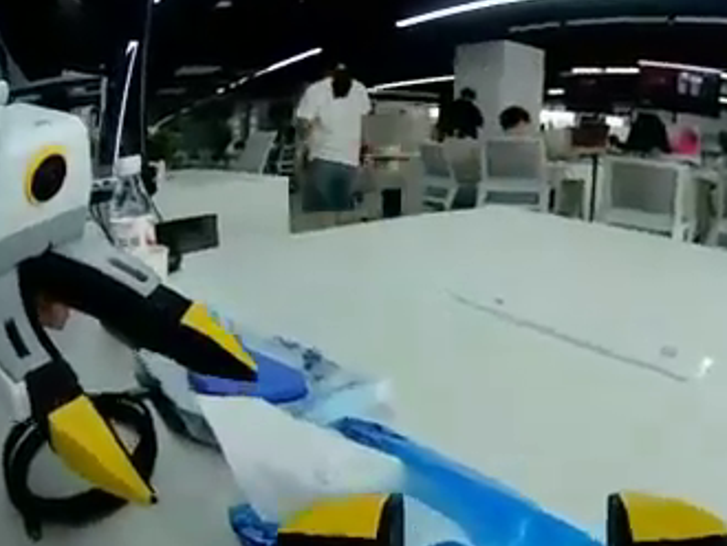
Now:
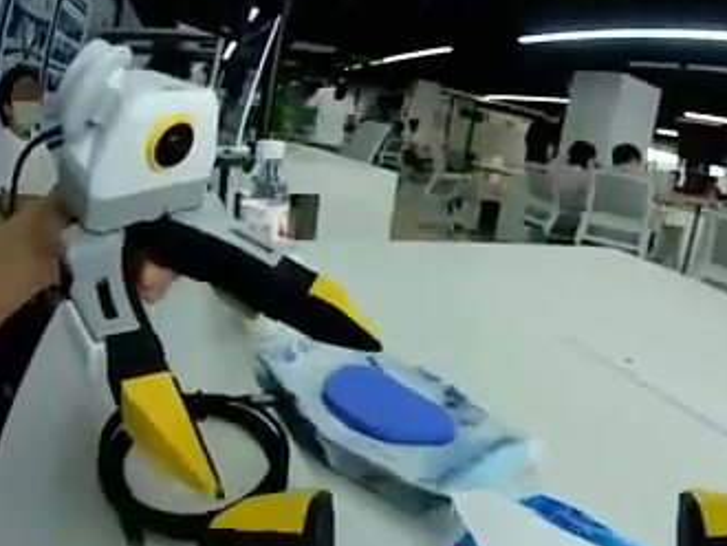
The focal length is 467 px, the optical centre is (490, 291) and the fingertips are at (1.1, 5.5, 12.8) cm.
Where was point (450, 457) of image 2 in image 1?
[298, 409]
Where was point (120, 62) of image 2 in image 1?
out of view
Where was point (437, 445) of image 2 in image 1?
[292, 401]
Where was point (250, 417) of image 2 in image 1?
[128, 409]
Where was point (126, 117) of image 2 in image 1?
[4, 155]
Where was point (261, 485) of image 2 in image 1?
[142, 465]
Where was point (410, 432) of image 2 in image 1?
[264, 394]
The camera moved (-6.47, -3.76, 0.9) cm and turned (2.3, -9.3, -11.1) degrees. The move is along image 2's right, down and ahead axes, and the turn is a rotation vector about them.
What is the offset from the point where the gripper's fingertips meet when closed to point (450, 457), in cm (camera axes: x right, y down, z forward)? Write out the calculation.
Match in image 1: (298, 409)
Lens distortion: too large to triangulate
Estimated depth ≈ 27.9 cm
Right of the camera ≈ -2.5 cm
Down from the camera ≈ 10.5 cm
From the fingertips = (right, down, depth) - fingertips = (-2.5, 10.5, 27.9) - (1.1, 5.5, 12.8) = (-3.6, 5.0, 15.1) cm
Between the fingers? no
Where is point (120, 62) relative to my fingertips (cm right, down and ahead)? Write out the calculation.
Match in image 1: out of view, so can't triangulate
Estimated depth ≈ 13.9 cm
Right of the camera ≈ -16.5 cm
Down from the camera ≈ -10.2 cm
From the fingertips = (right, down, depth) - fingertips = (-16.5, -10.2, 13.9) - (1.1, 5.5, 12.8) = (-17.6, -15.7, 1.1) cm
Between the fingers? no
